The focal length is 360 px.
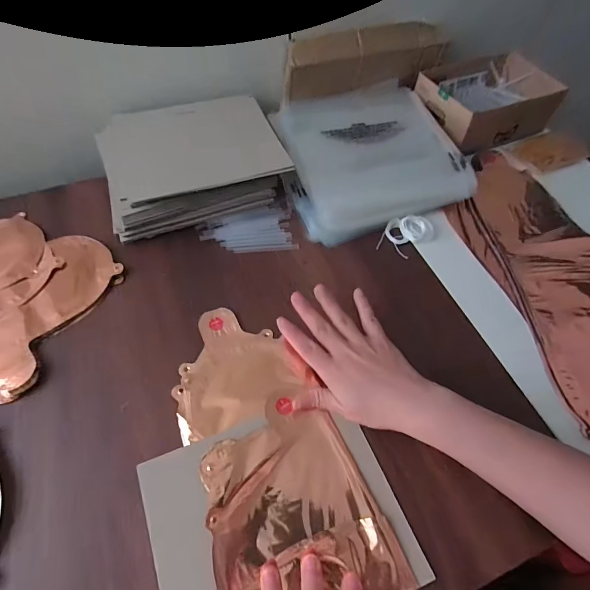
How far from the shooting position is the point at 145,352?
361 millimetres

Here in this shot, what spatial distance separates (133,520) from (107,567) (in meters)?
0.03

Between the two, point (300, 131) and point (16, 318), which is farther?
point (300, 131)

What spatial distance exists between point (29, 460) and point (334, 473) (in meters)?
0.26

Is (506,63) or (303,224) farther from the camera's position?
(506,63)

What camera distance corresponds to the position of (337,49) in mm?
482

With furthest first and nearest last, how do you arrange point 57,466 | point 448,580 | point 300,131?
point 300,131 → point 57,466 → point 448,580

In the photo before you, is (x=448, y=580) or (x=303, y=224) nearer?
(x=448, y=580)

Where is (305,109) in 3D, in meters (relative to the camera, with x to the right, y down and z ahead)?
(0.014, -0.267, 0.521)

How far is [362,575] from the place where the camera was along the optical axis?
0.904 feet

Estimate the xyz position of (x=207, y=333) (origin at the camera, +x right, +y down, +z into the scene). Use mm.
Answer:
(-92, 41, 381)

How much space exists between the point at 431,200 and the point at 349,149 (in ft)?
0.42

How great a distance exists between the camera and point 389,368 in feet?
1.04

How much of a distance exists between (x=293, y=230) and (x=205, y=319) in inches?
6.27

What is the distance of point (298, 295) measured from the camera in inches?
14.02

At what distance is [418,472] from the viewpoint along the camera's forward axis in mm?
315

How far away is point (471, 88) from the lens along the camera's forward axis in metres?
0.60

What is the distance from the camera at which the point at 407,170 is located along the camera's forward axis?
1.584ft

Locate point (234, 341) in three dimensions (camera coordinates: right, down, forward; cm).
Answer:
(-6.3, 4.9, 37.7)

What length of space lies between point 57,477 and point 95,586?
89 millimetres

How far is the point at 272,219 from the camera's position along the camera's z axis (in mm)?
462

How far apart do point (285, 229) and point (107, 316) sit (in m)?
0.23

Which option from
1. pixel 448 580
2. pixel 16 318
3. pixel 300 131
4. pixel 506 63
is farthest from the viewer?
pixel 506 63
